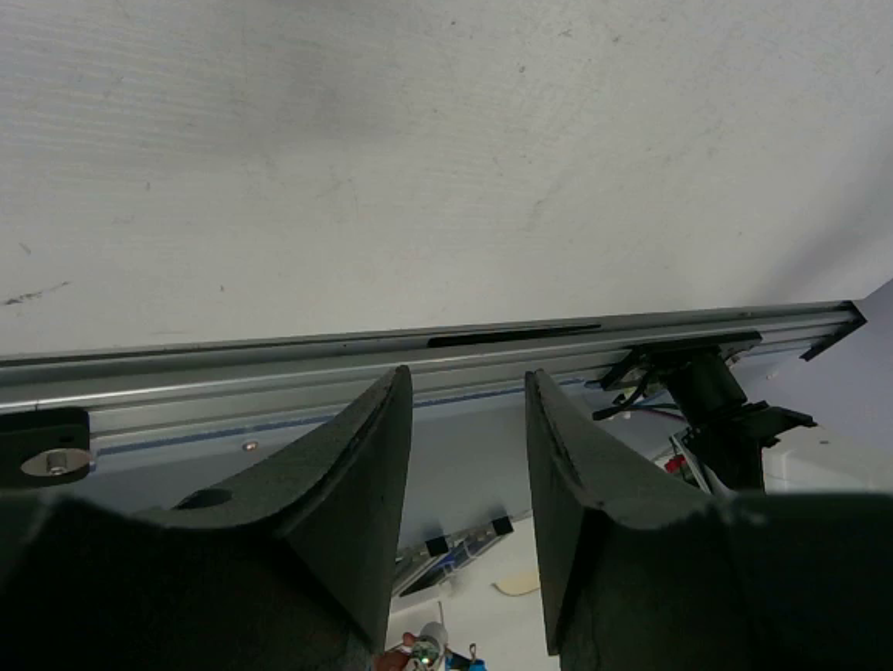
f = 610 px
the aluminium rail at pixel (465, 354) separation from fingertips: 273 millimeters
